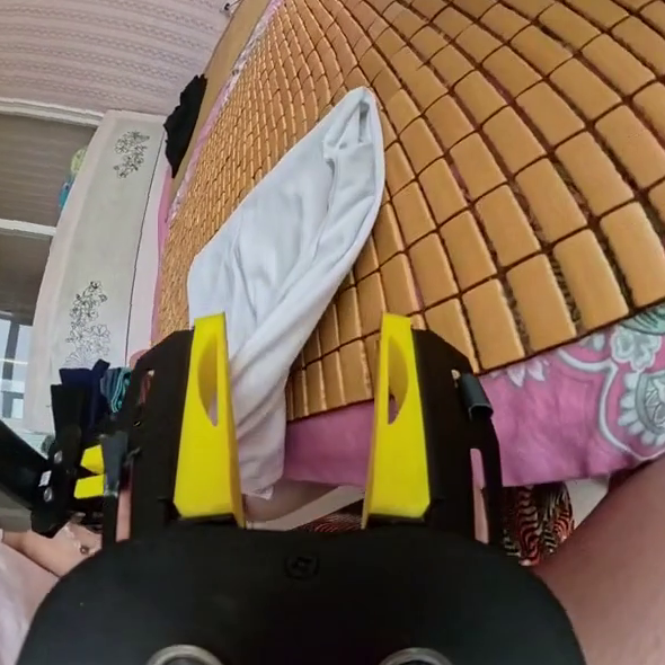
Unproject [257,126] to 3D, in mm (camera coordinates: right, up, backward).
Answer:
(-134, 383, -503)

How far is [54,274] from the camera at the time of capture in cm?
110.8

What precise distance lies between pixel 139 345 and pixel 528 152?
149.0 cm

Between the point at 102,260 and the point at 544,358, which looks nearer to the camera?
the point at 544,358

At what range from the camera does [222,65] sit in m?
1.016

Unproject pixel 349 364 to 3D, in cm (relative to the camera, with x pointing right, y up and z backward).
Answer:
(1.3, -2.4, -24.0)

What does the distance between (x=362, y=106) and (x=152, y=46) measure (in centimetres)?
215.5

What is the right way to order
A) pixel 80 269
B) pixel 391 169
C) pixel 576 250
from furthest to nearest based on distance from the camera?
pixel 80 269 > pixel 391 169 > pixel 576 250

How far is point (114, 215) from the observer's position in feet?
4.427

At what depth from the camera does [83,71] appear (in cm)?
119.8

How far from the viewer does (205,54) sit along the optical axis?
4.602ft

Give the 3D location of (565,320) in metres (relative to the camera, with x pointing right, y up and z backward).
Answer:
(0.108, 0.004, -0.126)

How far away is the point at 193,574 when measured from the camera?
0.042 metres

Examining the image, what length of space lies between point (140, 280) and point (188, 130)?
0.819 metres

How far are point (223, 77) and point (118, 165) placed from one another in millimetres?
992

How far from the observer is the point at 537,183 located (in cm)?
13.5

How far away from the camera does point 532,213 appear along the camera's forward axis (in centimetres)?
13.9

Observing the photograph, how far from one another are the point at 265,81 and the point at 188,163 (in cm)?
87.1

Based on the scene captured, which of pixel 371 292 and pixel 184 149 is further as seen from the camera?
pixel 184 149

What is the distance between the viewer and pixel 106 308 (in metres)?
1.215

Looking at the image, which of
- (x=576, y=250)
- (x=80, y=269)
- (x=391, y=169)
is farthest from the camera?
(x=80, y=269)

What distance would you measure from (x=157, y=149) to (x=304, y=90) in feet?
5.953

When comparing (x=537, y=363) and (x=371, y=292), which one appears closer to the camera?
(x=537, y=363)
